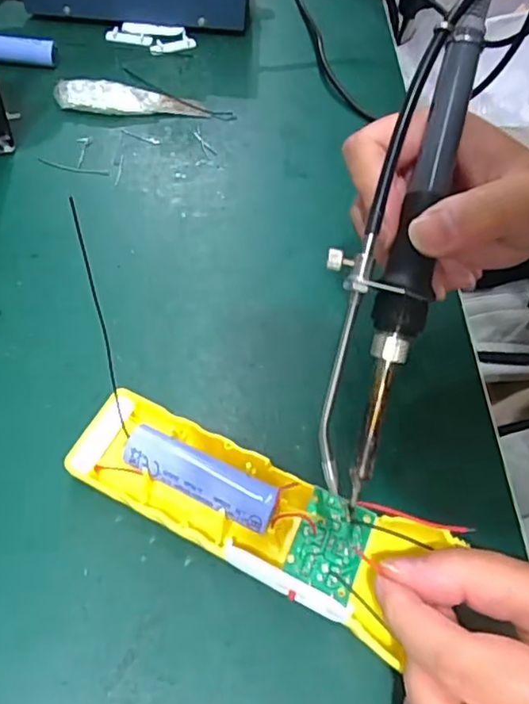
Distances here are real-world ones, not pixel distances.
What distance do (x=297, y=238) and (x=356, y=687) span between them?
0.227m

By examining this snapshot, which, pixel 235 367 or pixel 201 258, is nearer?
pixel 235 367

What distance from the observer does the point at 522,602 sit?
21.4 centimetres

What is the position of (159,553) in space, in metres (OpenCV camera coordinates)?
(-0.045, 0.083, 0.261)

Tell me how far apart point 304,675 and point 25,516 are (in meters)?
0.129

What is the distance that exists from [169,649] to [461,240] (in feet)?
0.621

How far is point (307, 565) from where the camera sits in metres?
0.237

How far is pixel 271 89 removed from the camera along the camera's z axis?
0.428 meters

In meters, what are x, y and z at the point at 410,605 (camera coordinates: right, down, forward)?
(0.048, 0.082, 0.211)

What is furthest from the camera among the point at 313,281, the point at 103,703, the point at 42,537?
the point at 313,281

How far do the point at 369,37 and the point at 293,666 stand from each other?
0.452 m

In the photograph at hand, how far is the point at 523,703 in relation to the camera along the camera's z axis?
184mm

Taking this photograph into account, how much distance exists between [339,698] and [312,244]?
225mm

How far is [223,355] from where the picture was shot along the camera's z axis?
12.25 inches

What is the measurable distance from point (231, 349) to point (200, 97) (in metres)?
0.213

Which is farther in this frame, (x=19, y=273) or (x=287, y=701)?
(x=19, y=273)

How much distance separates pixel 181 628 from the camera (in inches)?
9.77

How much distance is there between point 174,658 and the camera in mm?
243

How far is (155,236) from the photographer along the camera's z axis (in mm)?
349

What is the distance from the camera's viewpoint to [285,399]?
30.2 centimetres

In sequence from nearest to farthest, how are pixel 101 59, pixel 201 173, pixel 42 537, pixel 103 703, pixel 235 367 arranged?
pixel 103 703
pixel 42 537
pixel 235 367
pixel 201 173
pixel 101 59

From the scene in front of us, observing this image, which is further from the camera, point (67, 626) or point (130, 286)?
point (130, 286)

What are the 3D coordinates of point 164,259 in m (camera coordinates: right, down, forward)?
(-0.058, -0.055, 0.340)
